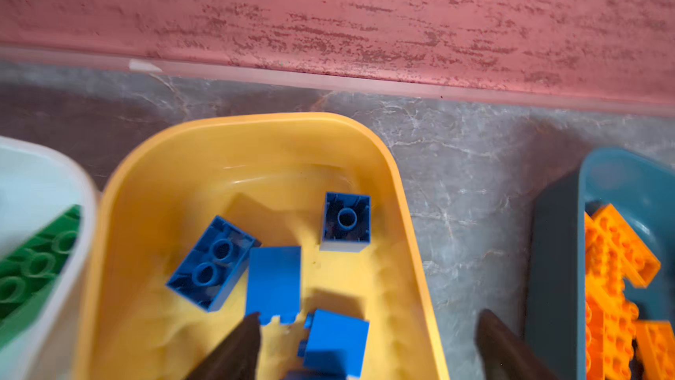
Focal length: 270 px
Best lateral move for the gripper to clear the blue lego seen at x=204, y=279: right.
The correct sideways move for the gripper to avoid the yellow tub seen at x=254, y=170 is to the right.
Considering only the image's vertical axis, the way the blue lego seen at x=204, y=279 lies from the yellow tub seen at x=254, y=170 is down.
